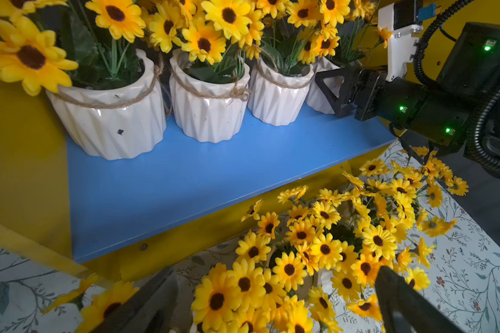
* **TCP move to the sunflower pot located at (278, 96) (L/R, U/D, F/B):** Right: 0 centimetres / up: 4 centimetres / forward: 22 centimetres
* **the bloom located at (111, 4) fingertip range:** 20 centimetres
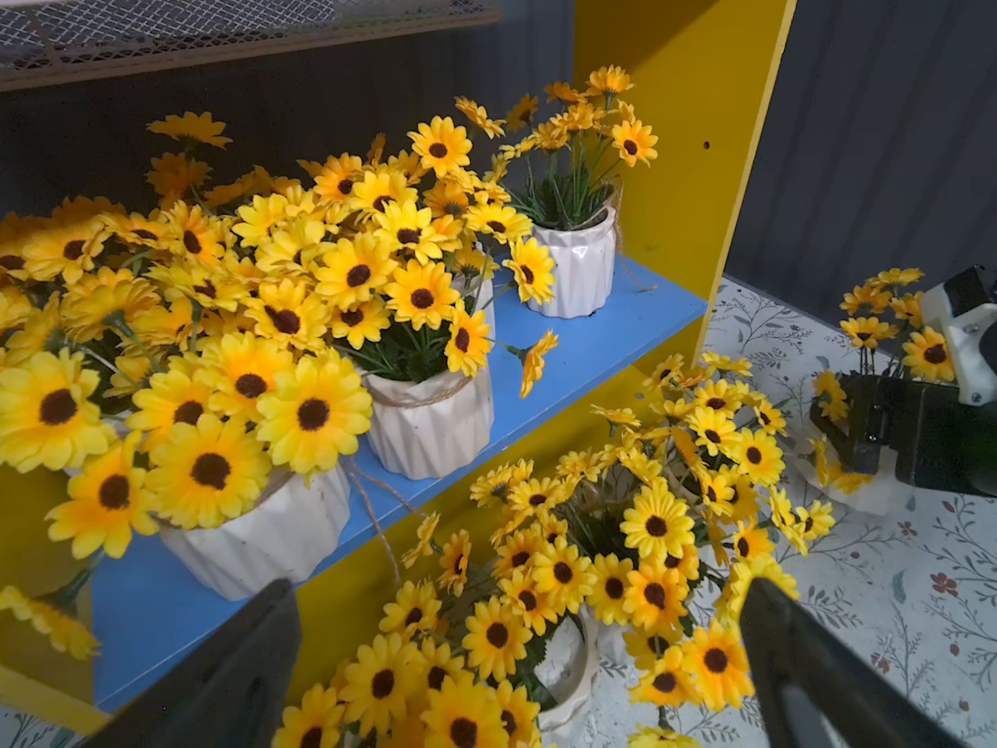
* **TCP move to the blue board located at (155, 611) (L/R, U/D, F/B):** Left: 20 centimetres / down: 15 centimetres / forward: 10 centimetres
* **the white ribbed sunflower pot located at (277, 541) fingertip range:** 19 centimetres
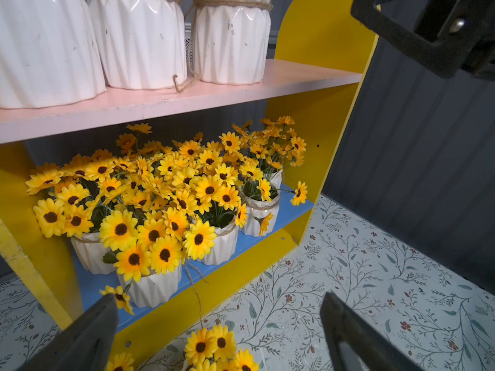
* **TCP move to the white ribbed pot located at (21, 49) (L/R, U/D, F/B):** Left: 12 centimetres / up: 10 centimetres / forward: 9 centimetres
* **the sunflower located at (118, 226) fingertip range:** 15 centimetres
